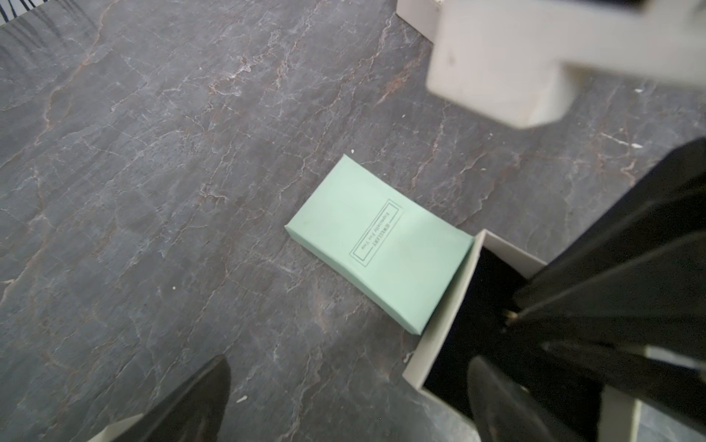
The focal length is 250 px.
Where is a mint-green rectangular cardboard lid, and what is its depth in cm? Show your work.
Pixel: (391, 246)
Opposite edges: (308, 199), (446, 287)
Size in pixels = √((446 − 308)² + (287 − 199)²) = 164 px
Physical size ≈ 7.8 cm
Distance from the camera = focal length × physical size ÷ size in pixels = 250 × 7.8 ÷ 164 = 11.9 cm
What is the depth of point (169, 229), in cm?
16.0
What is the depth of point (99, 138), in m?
0.189
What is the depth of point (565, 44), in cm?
4.0
